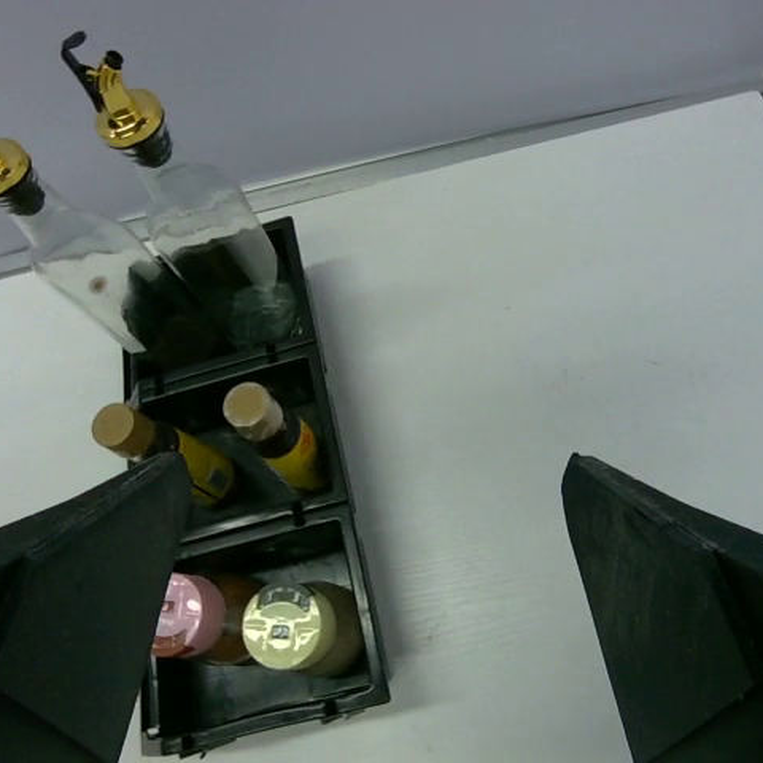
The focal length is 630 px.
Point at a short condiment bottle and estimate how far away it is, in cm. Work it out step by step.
Pixel: (301, 628)
Endpoints: (303, 584), (303, 673)
Size in pixels = 673 - 584 = 89 px
Actual size ≈ 4.9 cm
Distance = focal length * actual size / size in pixels = 630 * 4.9 / 89 = 34.7 cm
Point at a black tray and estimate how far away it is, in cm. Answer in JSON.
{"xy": [197, 706], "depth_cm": 44.3}
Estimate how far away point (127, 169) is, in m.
0.60
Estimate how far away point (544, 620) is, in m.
0.43
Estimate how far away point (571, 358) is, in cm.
49.9
